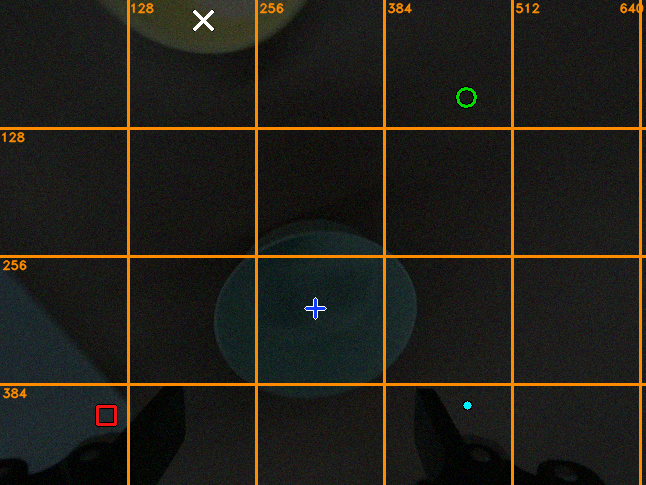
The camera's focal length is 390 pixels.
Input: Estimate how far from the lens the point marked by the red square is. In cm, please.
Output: About 29.9 cm from the camera.
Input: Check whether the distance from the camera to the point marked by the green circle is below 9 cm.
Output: nope
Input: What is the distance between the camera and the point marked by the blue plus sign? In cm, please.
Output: I'd estimate 28.3 cm.
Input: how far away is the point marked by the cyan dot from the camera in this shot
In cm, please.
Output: Roughly 35.7 cm from the viewpoint.
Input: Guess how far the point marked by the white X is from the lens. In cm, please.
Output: 18.5 cm or so.
